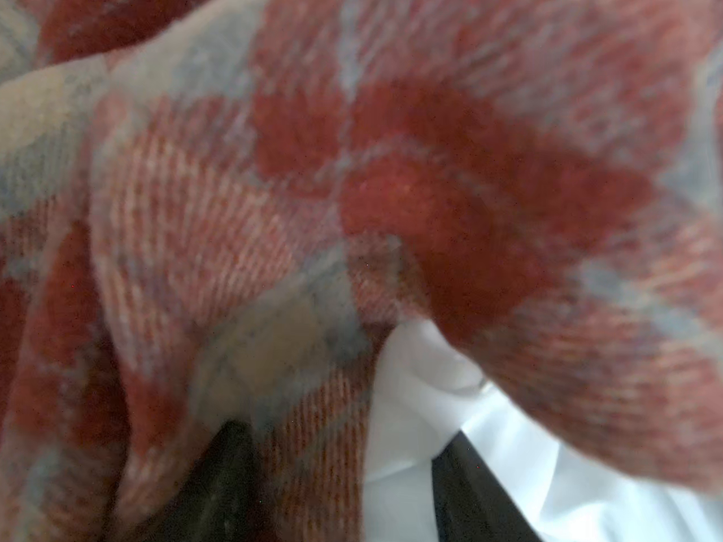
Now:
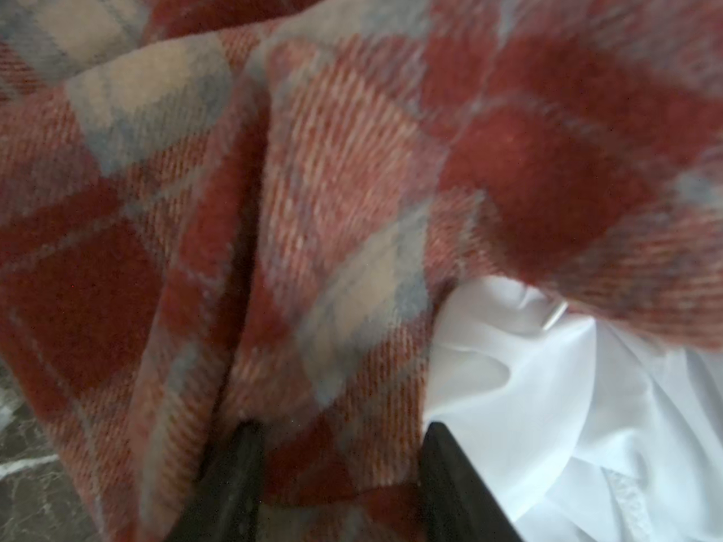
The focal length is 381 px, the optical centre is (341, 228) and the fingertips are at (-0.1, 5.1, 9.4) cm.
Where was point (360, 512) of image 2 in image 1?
out of view
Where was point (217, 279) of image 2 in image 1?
[77, 368]
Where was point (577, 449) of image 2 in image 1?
[541, 519]
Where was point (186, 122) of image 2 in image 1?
[68, 166]
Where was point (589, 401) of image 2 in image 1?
[553, 466]
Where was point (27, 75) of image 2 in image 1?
out of view
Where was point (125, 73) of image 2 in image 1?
out of view
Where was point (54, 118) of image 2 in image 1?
out of view
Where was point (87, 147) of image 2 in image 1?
out of view
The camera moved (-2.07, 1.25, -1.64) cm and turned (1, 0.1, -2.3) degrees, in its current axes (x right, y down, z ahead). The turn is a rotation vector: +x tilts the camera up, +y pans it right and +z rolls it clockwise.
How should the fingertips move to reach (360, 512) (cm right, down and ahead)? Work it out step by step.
Match in image 1: out of view, so can't triangulate
Depth ≈ 8.6 cm
Right of the camera ≈ 0.4 cm
Down from the camera ≈ 6.0 cm
Offset = (right, down, depth) - fingertips = (0.4, 6.0, 8.6) - (-0.1, 5.1, 9.4) = (0.5, 0.9, -0.8) cm
Would the fingertips close on that exact spot? yes
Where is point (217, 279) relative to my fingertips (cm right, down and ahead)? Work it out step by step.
Match in image 1: (77, 368)
Lens distortion: small
Corrected for the turn = (77, 368) rotated by (-1, -0.1, 2.3) degrees = (69, 365)
Shift in x = 69 - 217 = -148 px
Pixels from centre = 69 - 341 = -272 px
Depth = (focal length * move right - pixels from centre * move ahead) / shift = (381 * (-2.07) - (-272) * (-1.64)) / (-148) = (-788.67 - 446.08) / (-148) = -1234.75 / (-148) = 8.3 cm
Right of the camera = (x - centre x) * depth / focal length = (217 - 341) * 8.3 / 381 = -2.7 cm
Down from the camera = (y - centre y) * depth / focal length = (279 - 228) * 8.3 / 381 = 1.1 cm
Offset = (right, down, depth) - fingertips = (-2.7, 1.1, 8.3) - (-0.1, 5.1, 9.4) = (-2.6, -4.0, -1.1) cm
Would the fingertips close on that exact spot? no
